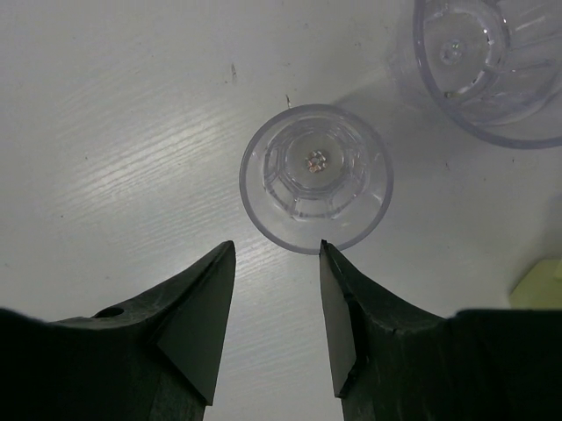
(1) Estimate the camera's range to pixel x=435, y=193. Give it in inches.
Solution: approx. 8.3 inches
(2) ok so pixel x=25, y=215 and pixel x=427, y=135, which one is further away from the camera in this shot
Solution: pixel x=25, y=215
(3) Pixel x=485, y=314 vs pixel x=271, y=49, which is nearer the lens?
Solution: pixel x=485, y=314
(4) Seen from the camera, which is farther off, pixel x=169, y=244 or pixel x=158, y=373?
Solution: pixel x=169, y=244
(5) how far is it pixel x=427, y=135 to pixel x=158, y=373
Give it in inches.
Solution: approx. 7.4 inches
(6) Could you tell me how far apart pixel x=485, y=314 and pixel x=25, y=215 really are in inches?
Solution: approx. 11.2 inches
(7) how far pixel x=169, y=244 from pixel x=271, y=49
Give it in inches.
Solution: approx. 5.5 inches
